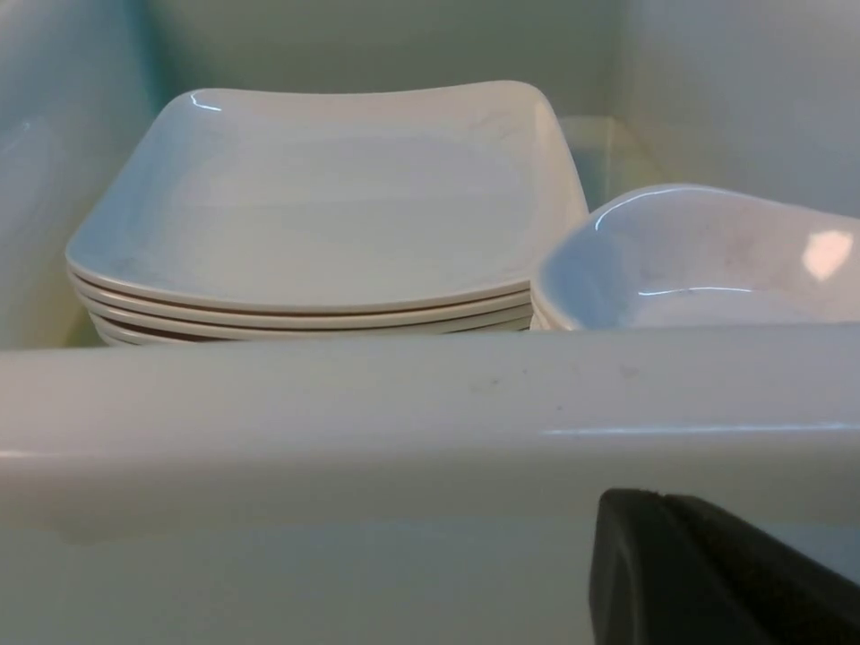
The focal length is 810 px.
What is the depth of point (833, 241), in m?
0.263
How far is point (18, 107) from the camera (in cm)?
36.5
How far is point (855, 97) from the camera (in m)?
0.296
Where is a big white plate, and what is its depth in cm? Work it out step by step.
Pixel: (295, 202)
Endpoints: (96, 206), (582, 193)
Apparent size = sqrt((582 - 96)^2 + (206 - 193)^2) = 486 px
True size: about 23.0 cm
Distance = focal length * true size / apparent size = 810 * 23.0 / 486 = 38.3 cm
